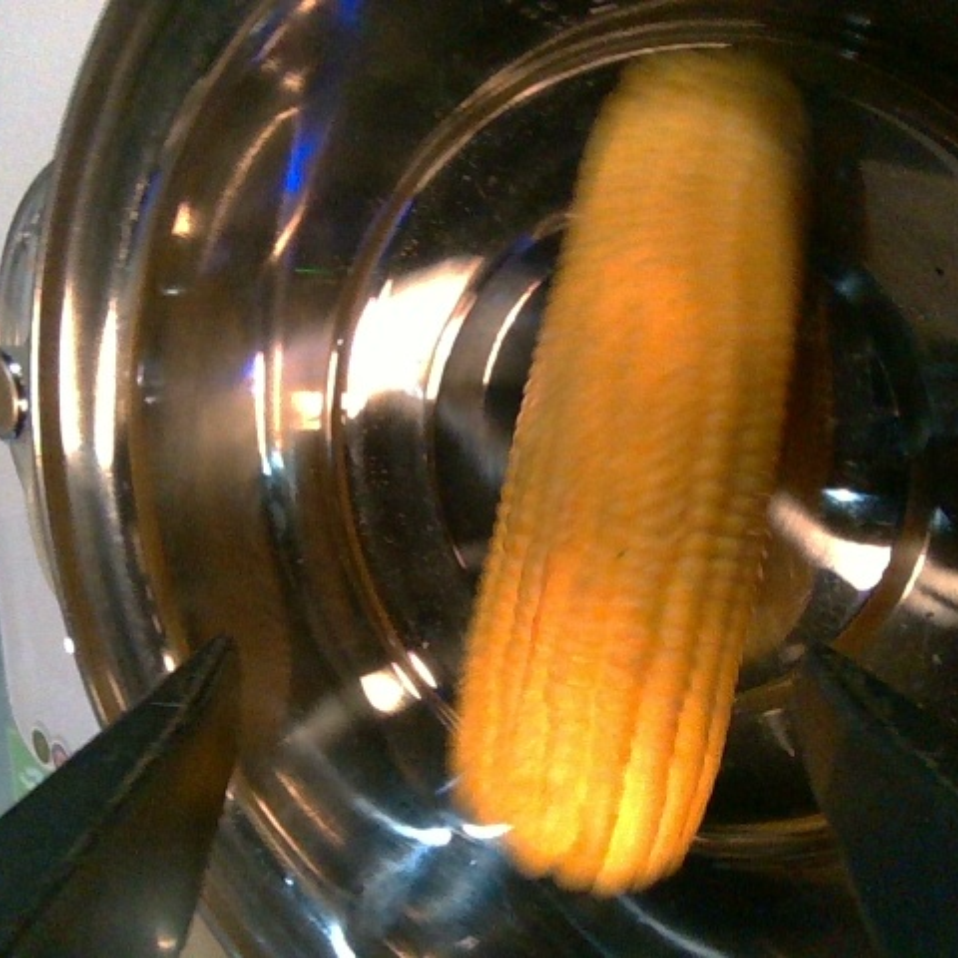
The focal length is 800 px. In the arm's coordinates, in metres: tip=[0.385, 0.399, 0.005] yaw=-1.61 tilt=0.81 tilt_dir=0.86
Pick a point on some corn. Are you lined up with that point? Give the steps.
Corn: at (651, 481)
Going straight down, the gripper lands at: (667, 609)
Error right in the image: about -0.004 m
Error up in the image: about 0.021 m
Image right, in the arm's axes = (cos(yaw), sin(yaw)) = (cos(-1.61), sin(-1.61)) = (-0.039, -0.999)
Image up, in the arm's axes = (-sin(yaw), cos(yaw)) = (0.999, -0.039)
Move = error right * image right + error up * image up = -0.004 * (-0.039, -0.999) + 0.021 * (0.999, -0.039) = (0.021, 0.003) m
Target = tip + move = (0.385, 0.399) + (0.021, 0.003) = (0.406, 0.402) m
Length of the move = sqrt(0.021^2 + 0.003^2) = 0.021 m
Lined up (within 0.02 m)? 0.021 >= 0.02, so no
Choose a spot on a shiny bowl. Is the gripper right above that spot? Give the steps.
Shiny bowl: at (214, 400)
Going straight down, the gripper lands at: (667, 609)
Error right in the image: about -0.135 m
Error up in the image: about 0.038 m
Image right, in the arm's axes = (cos(yaw), sin(yaw)) = (cos(-1.61), sin(-1.61)) = (-0.039, -0.999)
Image up, in the arm's axes = (-sin(yaw), cos(yaw)) = (0.999, -0.039)
Move = error right * image right + error up * image up = -0.135 * (-0.039, -0.999) + 0.038 * (0.999, -0.039) = (0.043, 0.133) m
Target = tip + move = (0.385, 0.399) + (0.043, 0.133) = (0.428, 0.532) m
Length of the move = sqrt(0.043^2 + 0.133^2) = 0.140 m
Lined up (within 0.02 m)? 0.140 >= 0.02, so no
